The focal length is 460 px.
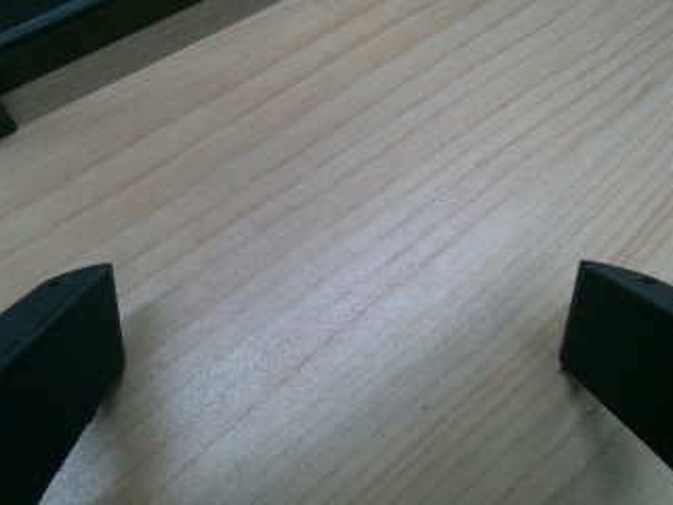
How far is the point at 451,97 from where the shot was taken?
6.61 inches

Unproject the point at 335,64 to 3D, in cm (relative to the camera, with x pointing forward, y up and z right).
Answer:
(17.1, 7.0, -0.1)

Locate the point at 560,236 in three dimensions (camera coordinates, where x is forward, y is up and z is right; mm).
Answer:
(144, 5, 67)

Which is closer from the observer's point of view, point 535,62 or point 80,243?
point 80,243

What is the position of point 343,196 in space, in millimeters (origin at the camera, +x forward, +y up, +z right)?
(145, 18, 2)

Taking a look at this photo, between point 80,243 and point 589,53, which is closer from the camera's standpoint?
point 80,243

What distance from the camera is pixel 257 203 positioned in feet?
0.460

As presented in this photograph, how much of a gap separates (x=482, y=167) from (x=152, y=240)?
10.8 centimetres

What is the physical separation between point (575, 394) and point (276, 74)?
138 millimetres

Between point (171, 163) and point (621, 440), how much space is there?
14.7cm

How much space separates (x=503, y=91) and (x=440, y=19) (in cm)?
4.4

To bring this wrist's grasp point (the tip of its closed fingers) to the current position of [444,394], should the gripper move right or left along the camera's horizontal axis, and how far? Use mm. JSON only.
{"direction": "right", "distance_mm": 29}

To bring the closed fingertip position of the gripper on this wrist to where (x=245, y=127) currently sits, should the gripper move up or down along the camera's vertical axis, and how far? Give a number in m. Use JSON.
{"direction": "up", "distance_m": 0.050}

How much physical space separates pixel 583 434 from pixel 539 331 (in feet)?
0.087

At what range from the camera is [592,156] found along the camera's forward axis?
15.9 cm

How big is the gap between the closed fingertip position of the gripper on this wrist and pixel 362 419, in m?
0.035

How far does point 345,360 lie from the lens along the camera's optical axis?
122 millimetres

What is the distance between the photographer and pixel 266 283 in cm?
13.0

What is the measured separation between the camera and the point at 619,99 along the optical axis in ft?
0.566

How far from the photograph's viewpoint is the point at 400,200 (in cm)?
14.7

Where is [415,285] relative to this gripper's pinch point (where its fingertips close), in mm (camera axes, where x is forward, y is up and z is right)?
(20, -2, 24)

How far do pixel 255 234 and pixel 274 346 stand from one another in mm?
34

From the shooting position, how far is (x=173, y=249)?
131mm

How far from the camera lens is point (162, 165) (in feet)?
0.473

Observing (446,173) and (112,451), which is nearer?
(112,451)
